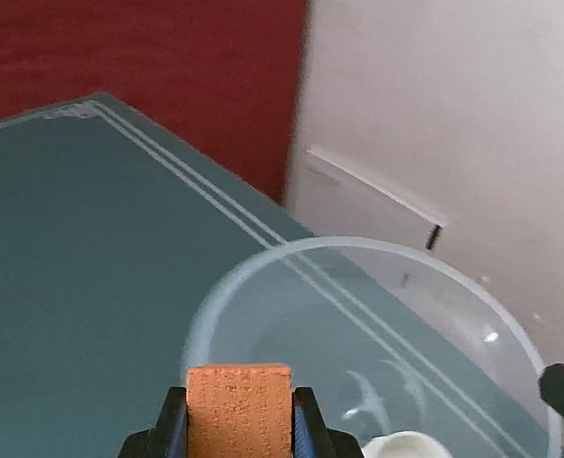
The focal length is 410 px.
[request] How much further from the camera does the desk @ x=30, y=250 appear to be than the orange block @ x=237, y=436?
1) 7.6 inches
2) 11.4 inches
3) 5.1 inches
[reply] 1
[request] depth check: the point at x=47, y=274 vs the point at x=219, y=374, which is farther
1) the point at x=219, y=374
2) the point at x=47, y=274
[reply] 2
[request] Which sits closer to the camera, the point at x=408, y=42 or the point at x=417, y=303, in this frame?
1) the point at x=408, y=42
2) the point at x=417, y=303
[reply] 2
